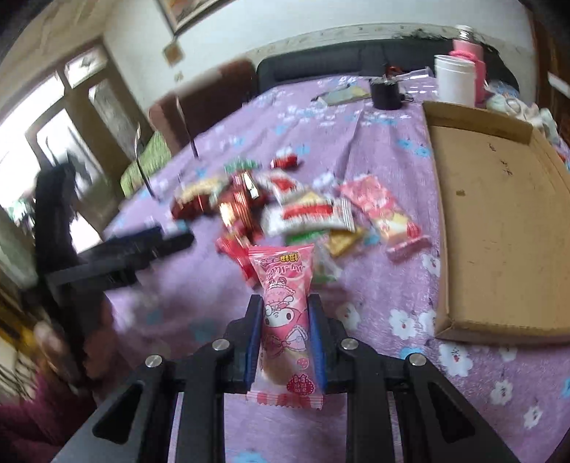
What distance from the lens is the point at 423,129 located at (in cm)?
25.5

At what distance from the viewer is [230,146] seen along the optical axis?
401mm

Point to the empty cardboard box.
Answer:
(506, 215)

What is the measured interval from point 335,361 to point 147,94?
3577 millimetres

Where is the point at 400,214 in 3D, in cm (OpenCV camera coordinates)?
(9.1, -1.4, 16.1)

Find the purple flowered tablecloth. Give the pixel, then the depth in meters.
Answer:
(389,266), 0.153 meters

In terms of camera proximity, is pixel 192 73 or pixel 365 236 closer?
pixel 365 236

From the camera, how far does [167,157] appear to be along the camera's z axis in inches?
68.46

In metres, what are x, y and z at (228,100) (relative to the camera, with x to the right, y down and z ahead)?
(-0.418, -0.980, 1.436)

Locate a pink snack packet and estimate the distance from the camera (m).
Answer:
(284, 325), 0.104 m

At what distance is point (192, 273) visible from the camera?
0.211m

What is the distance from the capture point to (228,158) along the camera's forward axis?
36.6cm

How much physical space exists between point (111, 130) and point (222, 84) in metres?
2.147

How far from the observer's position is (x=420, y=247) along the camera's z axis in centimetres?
15.3

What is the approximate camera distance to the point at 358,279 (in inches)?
6.09

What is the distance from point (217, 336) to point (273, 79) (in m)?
1.741

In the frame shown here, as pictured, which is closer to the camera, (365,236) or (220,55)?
(365,236)

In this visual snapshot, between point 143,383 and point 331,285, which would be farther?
point 331,285

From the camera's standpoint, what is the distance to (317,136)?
31.8 centimetres

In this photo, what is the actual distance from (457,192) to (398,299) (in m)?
0.127
